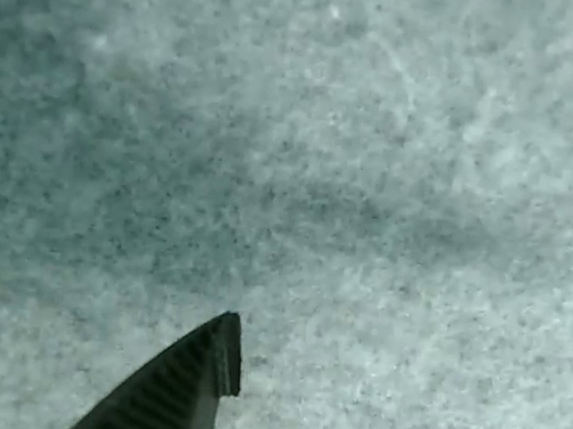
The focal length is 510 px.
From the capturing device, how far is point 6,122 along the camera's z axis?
12.2 cm

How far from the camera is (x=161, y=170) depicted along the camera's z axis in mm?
124

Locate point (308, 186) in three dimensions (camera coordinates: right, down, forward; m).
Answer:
(0.005, -0.007, 0.125)

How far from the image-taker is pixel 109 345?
134mm

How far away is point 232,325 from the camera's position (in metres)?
0.127

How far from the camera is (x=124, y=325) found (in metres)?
0.133

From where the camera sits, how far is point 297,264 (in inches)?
5.08

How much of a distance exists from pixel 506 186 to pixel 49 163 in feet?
0.361

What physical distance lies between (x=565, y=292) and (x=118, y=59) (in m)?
0.123

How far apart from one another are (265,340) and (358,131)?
0.191 feet

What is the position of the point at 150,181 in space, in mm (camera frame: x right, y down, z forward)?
(-33, -8, 125)

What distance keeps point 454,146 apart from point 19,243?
0.358 ft

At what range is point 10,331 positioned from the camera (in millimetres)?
134

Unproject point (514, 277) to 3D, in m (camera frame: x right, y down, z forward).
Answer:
(0.058, 0.016, 0.130)

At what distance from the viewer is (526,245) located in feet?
0.422

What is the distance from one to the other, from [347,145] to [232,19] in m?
0.038

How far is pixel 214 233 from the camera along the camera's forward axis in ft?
0.419

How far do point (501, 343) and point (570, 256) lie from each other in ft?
0.092
